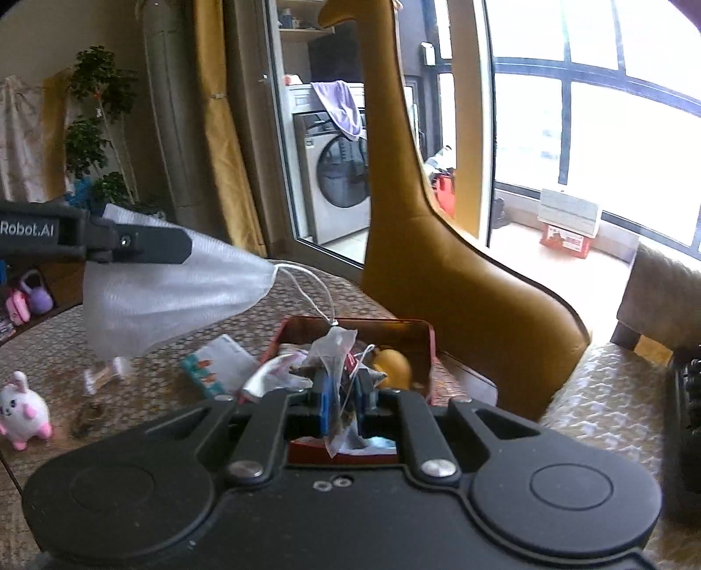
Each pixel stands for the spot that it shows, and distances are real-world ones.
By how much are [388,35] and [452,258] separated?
55.1 centimetres

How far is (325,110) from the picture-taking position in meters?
1.658

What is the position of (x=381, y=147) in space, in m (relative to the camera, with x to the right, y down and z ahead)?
(0.088, -0.368, 0.726)

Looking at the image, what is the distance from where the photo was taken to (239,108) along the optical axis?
1.413 meters

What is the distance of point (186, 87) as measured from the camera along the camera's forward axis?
4.318 ft

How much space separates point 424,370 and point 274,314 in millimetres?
278

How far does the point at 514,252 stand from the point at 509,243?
12.5 centimetres

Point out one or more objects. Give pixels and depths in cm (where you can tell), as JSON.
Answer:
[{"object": "yellow soft toy", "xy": [392, 366]}, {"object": "white face mask", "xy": [166, 294]}, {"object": "patterned table", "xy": [131, 395], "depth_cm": 38.8}, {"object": "tall yellow giraffe-shaped seat", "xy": [438, 263], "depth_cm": 70.3}, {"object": "small card pack", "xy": [218, 362], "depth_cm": 40.4}, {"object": "red tin box", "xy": [416, 333], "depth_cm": 37.8}]

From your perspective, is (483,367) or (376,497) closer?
(376,497)

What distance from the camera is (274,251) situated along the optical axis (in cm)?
184.6

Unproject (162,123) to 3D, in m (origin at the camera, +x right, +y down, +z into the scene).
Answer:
(-1.004, -0.968, 1.397)

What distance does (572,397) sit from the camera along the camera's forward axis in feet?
1.249

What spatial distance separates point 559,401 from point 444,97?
2.627 m

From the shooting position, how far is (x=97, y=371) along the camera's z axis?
1.298ft

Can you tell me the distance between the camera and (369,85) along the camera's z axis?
0.658 m

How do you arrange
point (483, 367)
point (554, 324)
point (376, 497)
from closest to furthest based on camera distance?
point (376, 497) → point (554, 324) → point (483, 367)

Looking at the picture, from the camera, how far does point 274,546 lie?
0.122ft

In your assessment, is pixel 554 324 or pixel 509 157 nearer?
pixel 554 324
